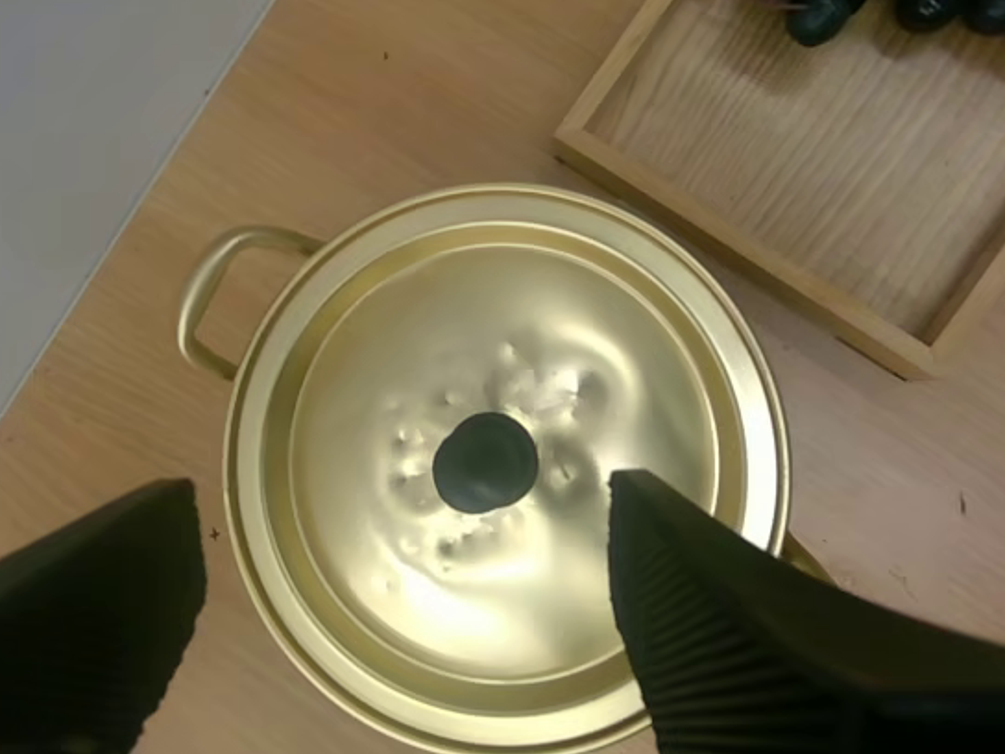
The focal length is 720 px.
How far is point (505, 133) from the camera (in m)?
0.298
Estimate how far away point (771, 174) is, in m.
0.273
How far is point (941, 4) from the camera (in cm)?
24.9
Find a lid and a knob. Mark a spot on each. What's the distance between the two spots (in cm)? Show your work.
Lid: at (586, 505), depth ≈ 21.1 cm
Knob: at (486, 461), depth ≈ 19.1 cm
Difference in the image plane ≈ 3.3 cm
Depth difference = 21.1 - 19.1 = 2.0 cm
Straight-line distance = √(difference in the image plane² + depth difference²) = √(3.3² + 2.0²) = 3.9 cm
